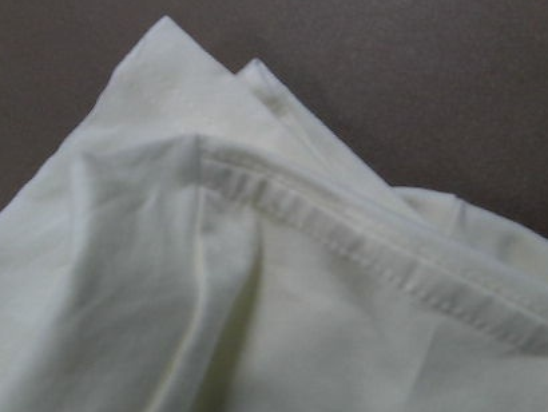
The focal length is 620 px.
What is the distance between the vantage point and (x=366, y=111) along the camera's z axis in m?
0.16

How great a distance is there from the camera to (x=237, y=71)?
0.565 ft

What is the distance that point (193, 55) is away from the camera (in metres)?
0.17

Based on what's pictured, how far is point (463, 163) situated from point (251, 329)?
2.68 inches

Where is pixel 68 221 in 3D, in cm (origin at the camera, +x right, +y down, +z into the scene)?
(-5.8, 0.4, 17.2)

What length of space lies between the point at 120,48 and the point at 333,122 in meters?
0.07

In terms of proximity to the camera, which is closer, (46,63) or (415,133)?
(415,133)

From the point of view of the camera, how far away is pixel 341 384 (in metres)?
0.15

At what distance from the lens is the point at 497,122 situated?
0.16 meters

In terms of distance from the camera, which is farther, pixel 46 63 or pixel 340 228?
pixel 46 63

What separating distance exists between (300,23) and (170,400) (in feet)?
0.35

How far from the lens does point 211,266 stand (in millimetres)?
163

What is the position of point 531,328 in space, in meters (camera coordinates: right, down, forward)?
(0.060, 0.028, 0.145)

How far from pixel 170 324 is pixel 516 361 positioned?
86 millimetres

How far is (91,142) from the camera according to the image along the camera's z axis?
0.18m

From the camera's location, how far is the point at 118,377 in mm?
161

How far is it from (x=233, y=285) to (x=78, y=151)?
0.197 feet

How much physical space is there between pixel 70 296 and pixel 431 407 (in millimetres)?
96

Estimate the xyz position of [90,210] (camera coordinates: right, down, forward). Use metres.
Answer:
(-0.050, 0.001, 0.166)

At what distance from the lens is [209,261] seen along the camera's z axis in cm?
16.3

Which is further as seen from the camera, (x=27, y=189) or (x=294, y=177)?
(x=27, y=189)
